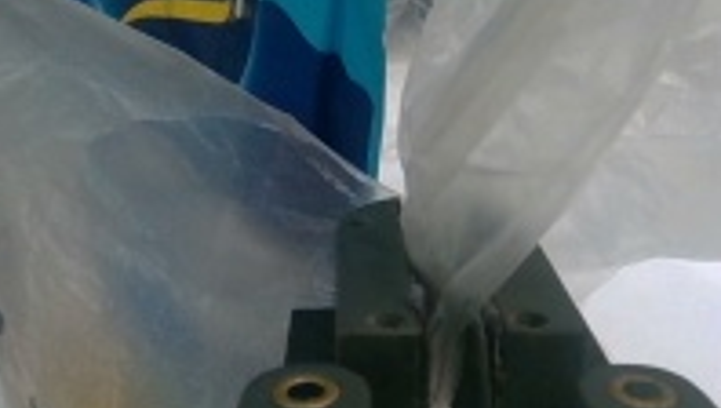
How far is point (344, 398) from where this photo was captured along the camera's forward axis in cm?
7.0

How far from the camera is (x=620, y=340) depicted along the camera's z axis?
35.9 cm

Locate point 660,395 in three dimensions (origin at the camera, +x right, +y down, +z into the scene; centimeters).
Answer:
(2.7, 1.7, 7.0)

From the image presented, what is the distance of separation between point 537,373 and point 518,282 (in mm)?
14

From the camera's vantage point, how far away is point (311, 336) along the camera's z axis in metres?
0.090

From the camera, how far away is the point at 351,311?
0.084m

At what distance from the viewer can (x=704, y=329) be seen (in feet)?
1.196

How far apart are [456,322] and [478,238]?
0.011m

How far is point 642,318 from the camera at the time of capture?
36.9 cm

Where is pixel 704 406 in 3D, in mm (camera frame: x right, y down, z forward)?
(30, 18, 68)

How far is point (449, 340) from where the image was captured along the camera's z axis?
8.9 cm

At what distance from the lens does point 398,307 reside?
0.277ft

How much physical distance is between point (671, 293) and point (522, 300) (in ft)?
1.085
